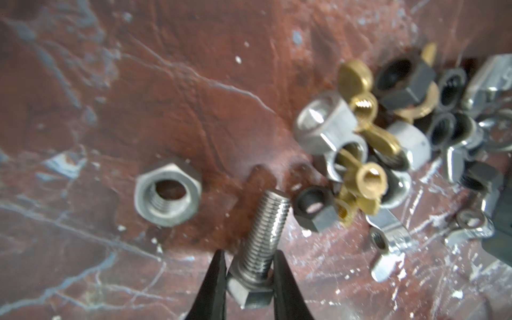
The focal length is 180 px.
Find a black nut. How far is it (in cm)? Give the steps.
Pixel: (402, 75)
Edges: (385, 64), (421, 101)
Size in the image = sqrt((421 - 385)^2 + (101 - 64)^2) = 52 px
Actual size: about 2.3 cm
Distance = focal length * actual size / size in the image = 180 * 2.3 / 52 = 8.0 cm
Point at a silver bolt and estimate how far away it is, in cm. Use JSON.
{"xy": [249, 281], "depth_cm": 7.9}
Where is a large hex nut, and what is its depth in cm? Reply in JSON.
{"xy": [168, 212], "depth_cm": 7.5}
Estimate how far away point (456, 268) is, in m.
0.192
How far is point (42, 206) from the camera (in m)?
0.071
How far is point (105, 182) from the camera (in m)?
0.075
